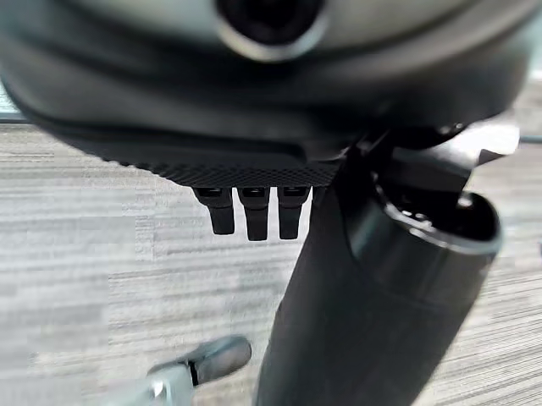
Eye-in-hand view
please estimate depth for pixel [301, 347]
4 inches

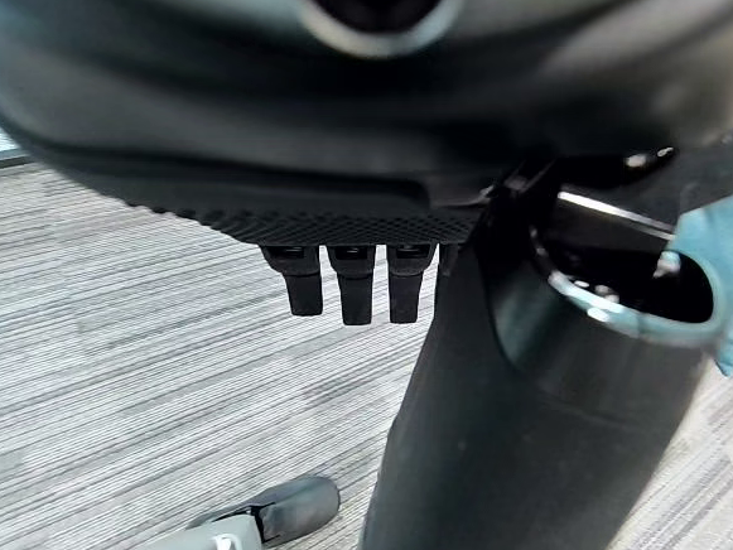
please estimate depth for pixel [493, 510]
3 inches

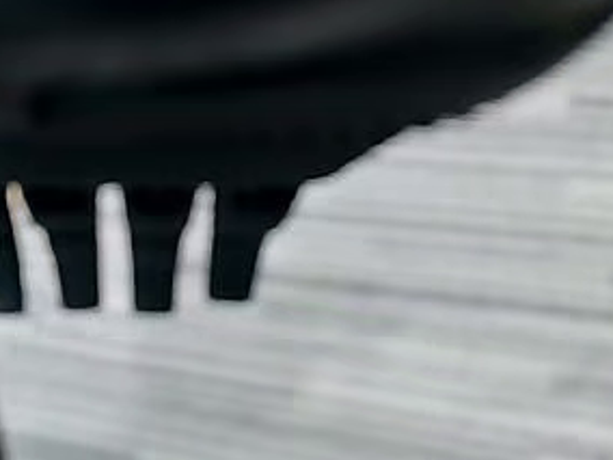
please estimate depth for pixel [503, 417]
26 inches

